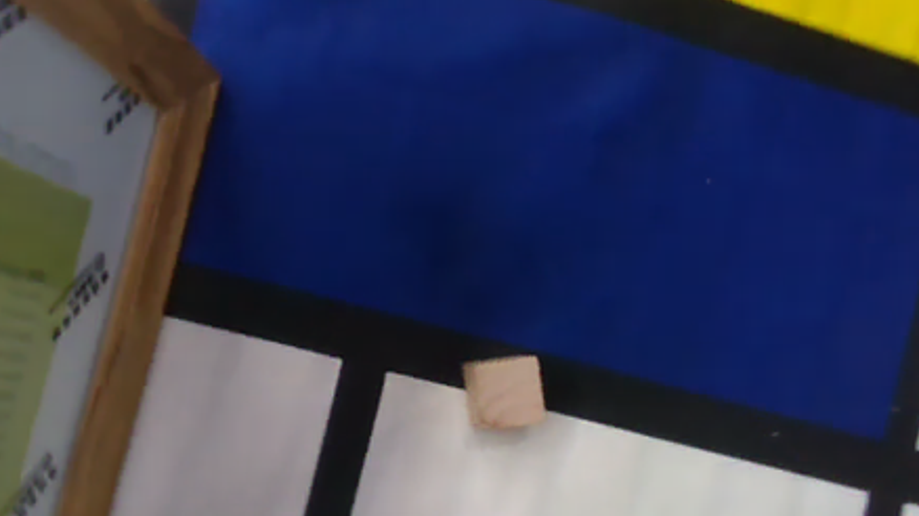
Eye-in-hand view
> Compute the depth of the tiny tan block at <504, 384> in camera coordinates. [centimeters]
Looks like 41.7 centimeters.
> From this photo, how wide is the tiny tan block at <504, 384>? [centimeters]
Probably around 3.1 centimeters.
